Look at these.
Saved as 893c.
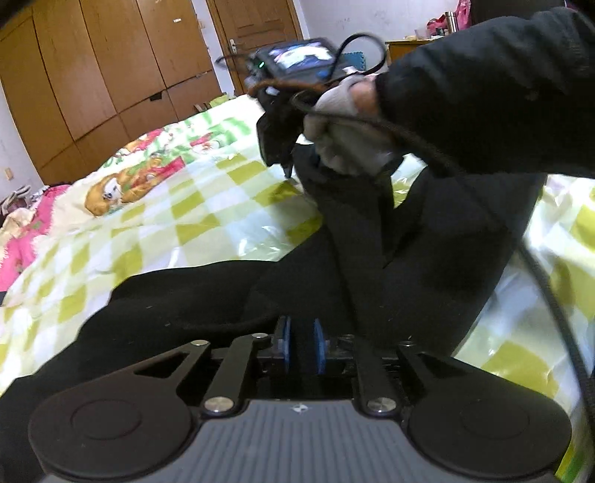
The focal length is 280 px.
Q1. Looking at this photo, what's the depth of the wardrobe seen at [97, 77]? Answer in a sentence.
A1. Looking through the camera, the wardrobe seen at [97, 77] is about 130.5 centimeters away.

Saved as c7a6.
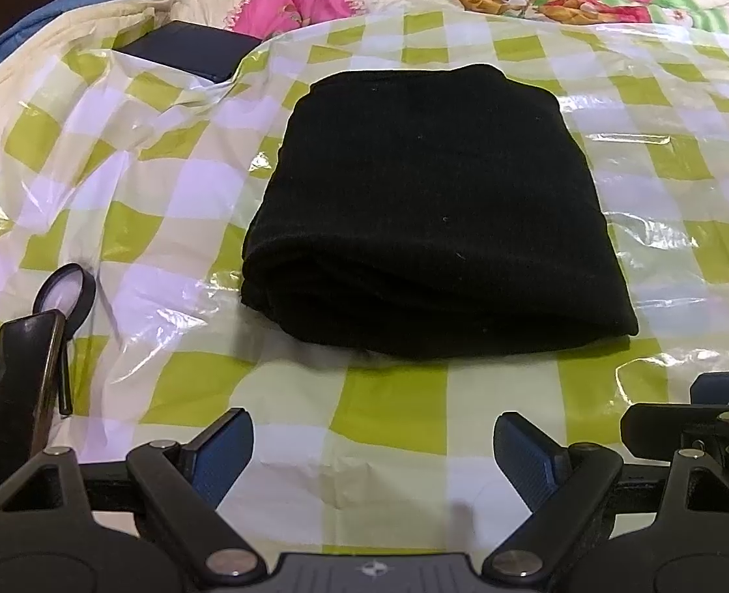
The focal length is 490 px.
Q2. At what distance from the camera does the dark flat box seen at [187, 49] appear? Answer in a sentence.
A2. By my estimate, the dark flat box seen at [187, 49] is 59.1 centimeters from the camera.

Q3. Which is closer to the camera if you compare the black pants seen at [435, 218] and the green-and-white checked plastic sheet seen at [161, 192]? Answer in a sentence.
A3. The black pants seen at [435, 218] and the green-and-white checked plastic sheet seen at [161, 192] differ in depth, and the closer of them is the black pants.

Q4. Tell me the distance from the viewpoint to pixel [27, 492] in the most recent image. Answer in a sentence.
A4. Pixel [27, 492] in the most recent image lies at roughly 7.0 centimeters from the camera.

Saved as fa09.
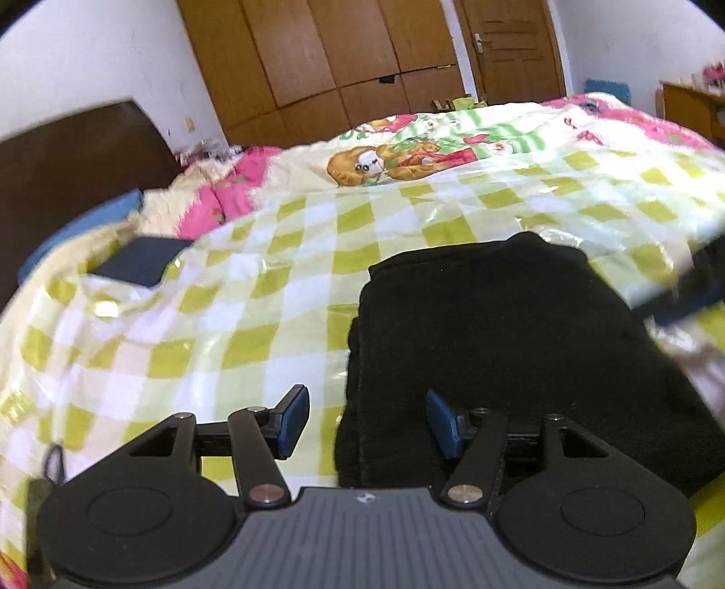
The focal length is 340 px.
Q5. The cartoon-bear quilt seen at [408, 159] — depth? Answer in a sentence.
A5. The cartoon-bear quilt seen at [408, 159] is at a depth of 67.2 centimeters.

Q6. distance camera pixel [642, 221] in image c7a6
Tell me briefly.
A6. Pixel [642, 221] in image c7a6 sits 29.8 centimeters from the camera.

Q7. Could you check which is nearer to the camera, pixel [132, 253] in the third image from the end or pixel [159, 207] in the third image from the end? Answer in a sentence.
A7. Looking at pixel [132, 253] in the third image from the end and pixel [159, 207] in the third image from the end, what sits nearer the lens is pixel [132, 253] in the third image from the end.

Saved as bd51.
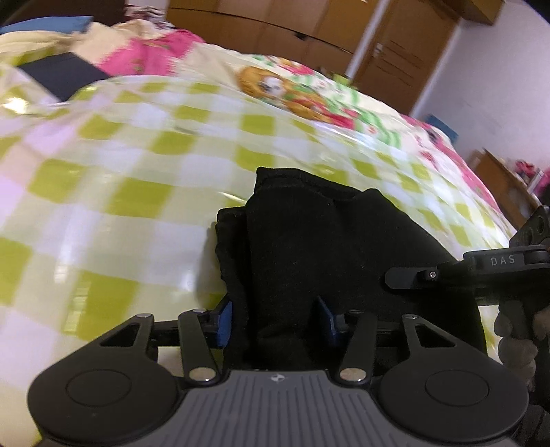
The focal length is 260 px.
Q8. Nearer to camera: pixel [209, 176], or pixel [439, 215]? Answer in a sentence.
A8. Comparing pixel [209, 176] with pixel [439, 215], the nearer to the camera is pixel [209, 176].

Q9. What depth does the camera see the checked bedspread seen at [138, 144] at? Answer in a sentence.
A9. The distance between the lens and the checked bedspread seen at [138, 144] is 27.2 centimeters.

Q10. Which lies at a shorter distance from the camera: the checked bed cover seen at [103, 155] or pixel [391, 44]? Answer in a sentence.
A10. Of the checked bed cover seen at [103, 155] and pixel [391, 44], the one in front from the camera's view is the checked bed cover seen at [103, 155].

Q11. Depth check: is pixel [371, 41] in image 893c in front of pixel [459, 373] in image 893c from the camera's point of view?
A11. No.

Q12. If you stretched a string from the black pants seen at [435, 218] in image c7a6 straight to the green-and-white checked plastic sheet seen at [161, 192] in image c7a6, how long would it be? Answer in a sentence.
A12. In the real scene, the black pants seen at [435, 218] in image c7a6 and the green-and-white checked plastic sheet seen at [161, 192] in image c7a6 are separated by 23.3 centimeters, point to point.

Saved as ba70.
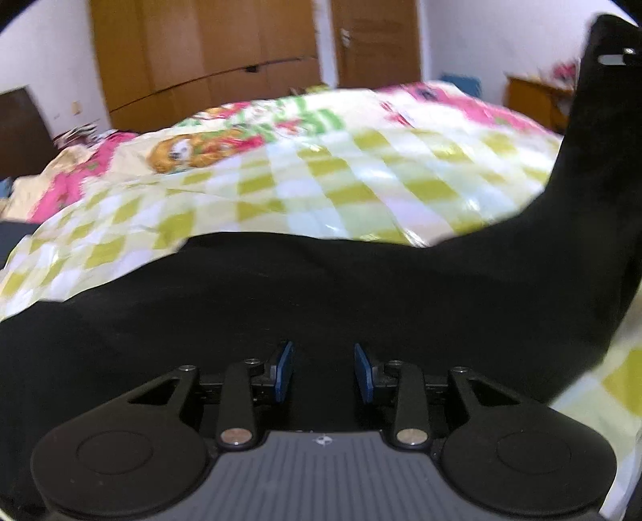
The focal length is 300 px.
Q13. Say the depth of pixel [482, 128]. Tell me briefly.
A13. The image puts pixel [482, 128] at a depth of 59.4 centimeters.

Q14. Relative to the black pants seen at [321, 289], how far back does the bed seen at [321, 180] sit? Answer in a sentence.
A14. From the viewpoint, the bed seen at [321, 180] is farther than the black pants seen at [321, 289] by approximately 22.0 centimeters.

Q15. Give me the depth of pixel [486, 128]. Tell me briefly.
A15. Along the camera's viewing axis, pixel [486, 128] is 59.8 centimeters out.

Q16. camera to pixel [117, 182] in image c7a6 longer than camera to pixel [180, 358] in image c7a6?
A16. Yes.

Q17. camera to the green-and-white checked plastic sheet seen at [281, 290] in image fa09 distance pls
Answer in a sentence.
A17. By my estimate, the green-and-white checked plastic sheet seen at [281, 290] in image fa09 is 38.6 centimeters from the camera.

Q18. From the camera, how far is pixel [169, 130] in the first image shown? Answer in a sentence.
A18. Relative to the camera, pixel [169, 130] in the first image shown sits at a depth of 87.5 centimeters.

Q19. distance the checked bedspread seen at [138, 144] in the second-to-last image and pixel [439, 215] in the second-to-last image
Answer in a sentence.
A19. The real-world distance between the checked bedspread seen at [138, 144] in the second-to-last image and pixel [439, 215] in the second-to-last image is approximately 54.9 centimeters.

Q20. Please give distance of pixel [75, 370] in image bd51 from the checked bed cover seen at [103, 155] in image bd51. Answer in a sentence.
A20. In the real scene, pixel [75, 370] in image bd51 and the checked bed cover seen at [103, 155] in image bd51 are separated by 27.4 centimeters, point to point.

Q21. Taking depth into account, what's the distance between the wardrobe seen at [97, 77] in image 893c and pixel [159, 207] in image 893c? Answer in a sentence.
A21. Going straight from the wardrobe seen at [97, 77] in image 893c to pixel [159, 207] in image 893c covers 196.7 centimeters.

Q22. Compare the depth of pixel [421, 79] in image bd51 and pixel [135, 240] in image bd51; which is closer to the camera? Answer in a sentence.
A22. When pixel [421, 79] in image bd51 and pixel [135, 240] in image bd51 are compared by distance to the camera, the closer is pixel [135, 240] in image bd51.

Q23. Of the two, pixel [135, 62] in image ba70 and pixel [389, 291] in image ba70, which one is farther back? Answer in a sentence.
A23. As for pixel [135, 62] in image ba70 and pixel [389, 291] in image ba70, the farther away is pixel [135, 62] in image ba70.

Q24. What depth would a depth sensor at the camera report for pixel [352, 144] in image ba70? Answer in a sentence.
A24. The image puts pixel [352, 144] in image ba70 at a depth of 53.0 centimeters.

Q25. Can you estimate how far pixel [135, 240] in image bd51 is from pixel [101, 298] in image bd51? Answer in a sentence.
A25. The distance from pixel [101, 298] in image bd51 to pixel [135, 240] in image bd51 is 5.9 centimeters.

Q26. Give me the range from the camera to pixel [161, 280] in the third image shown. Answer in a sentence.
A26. The depth of pixel [161, 280] in the third image shown is 51.8 centimeters.

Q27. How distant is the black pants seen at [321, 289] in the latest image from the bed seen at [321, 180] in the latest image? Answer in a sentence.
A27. As the crow flies, the bed seen at [321, 180] in the latest image to the black pants seen at [321, 289] in the latest image is 26.2 centimeters.

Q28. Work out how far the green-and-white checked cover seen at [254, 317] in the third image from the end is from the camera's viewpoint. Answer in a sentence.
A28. By my estimate, the green-and-white checked cover seen at [254, 317] in the third image from the end is 36.0 centimeters from the camera.

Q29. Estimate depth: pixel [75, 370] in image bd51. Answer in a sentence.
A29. Pixel [75, 370] in image bd51 lies at roughly 4.8 centimeters from the camera.

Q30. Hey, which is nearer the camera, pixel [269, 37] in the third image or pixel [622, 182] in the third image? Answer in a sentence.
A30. Of pixel [269, 37] in the third image and pixel [622, 182] in the third image, the camera is closer to pixel [622, 182] in the third image.

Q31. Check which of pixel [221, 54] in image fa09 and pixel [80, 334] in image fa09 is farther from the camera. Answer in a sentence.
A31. Comparing pixel [80, 334] in image fa09 and pixel [221, 54] in image fa09, the more distant object is pixel [221, 54] in image fa09.

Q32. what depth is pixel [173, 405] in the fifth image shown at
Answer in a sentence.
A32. The image puts pixel [173, 405] in the fifth image shown at a depth of 6.7 centimeters.

